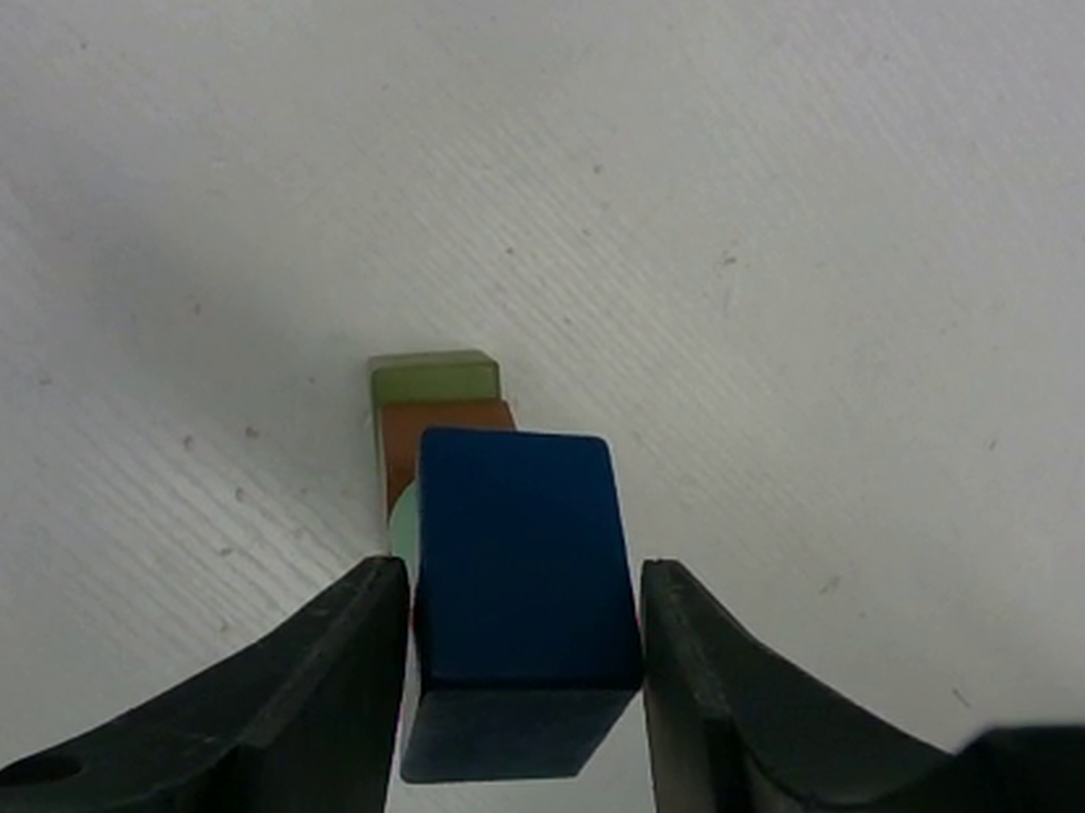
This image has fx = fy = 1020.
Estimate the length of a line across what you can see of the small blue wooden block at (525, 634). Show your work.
Physical size ≈ 5.3 cm
Opposite edges: (518, 778), (535, 436)
Size in the image = √((535 - 518)² + (778 - 436)²) = 342 px
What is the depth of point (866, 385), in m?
0.295
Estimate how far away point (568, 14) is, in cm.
25.7
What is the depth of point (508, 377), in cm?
27.2
